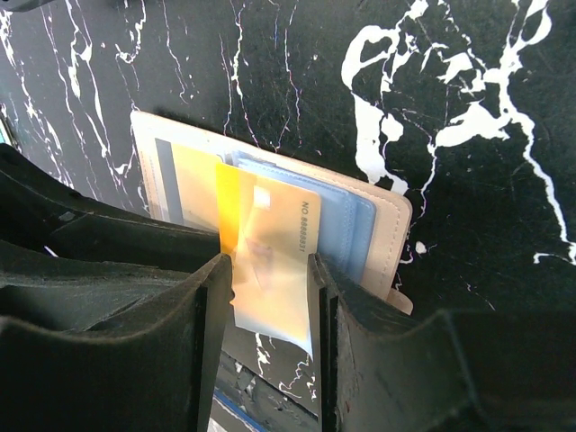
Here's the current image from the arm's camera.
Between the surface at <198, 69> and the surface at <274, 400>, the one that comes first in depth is the surface at <198, 69>.
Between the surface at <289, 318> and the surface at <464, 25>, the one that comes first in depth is the surface at <464, 25>.
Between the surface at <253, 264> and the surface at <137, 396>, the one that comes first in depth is the surface at <137, 396>.
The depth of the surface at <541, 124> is 9cm.
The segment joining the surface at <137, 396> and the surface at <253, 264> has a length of 12cm.
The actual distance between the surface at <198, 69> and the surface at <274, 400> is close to 22cm.
